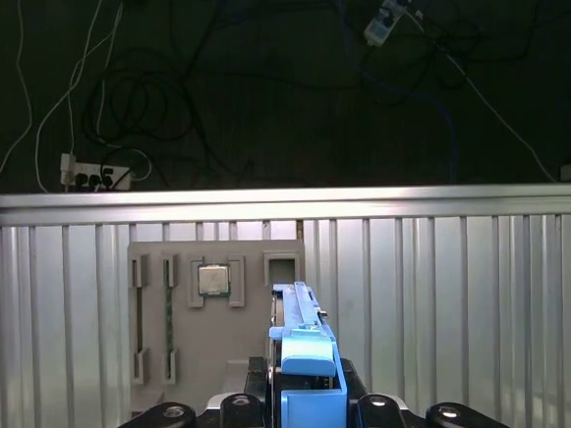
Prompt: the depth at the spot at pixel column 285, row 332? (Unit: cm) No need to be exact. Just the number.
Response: 14

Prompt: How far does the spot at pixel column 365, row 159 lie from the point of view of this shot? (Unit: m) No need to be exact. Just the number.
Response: 1.31

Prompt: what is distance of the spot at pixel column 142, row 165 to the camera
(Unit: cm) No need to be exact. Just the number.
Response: 129

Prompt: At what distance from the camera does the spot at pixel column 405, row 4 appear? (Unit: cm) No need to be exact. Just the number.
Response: 131

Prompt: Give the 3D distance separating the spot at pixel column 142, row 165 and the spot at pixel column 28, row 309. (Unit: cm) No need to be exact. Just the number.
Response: 90

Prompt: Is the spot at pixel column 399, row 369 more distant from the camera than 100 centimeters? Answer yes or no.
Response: No

